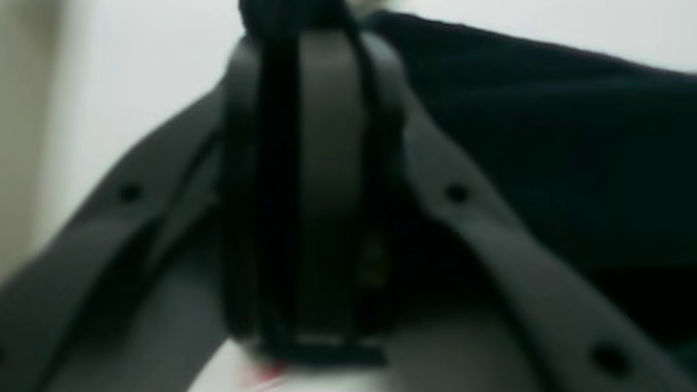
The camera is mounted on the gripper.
What's the z-distance of point (85, 115) from the camera in millimetres?
543 millimeters

Who's closer to the camera, point (347, 98) or point (192, 83)?
point (347, 98)

How distant is point (106, 355) from point (106, 50) in millimetres?
537 millimeters

how far is point (85, 115) from point (192, 83) in real life
I need it in millimetres.
90 millimeters

Would point (155, 190) be more than 70 millimeters from the camera in this shot? Answer yes or no.
yes

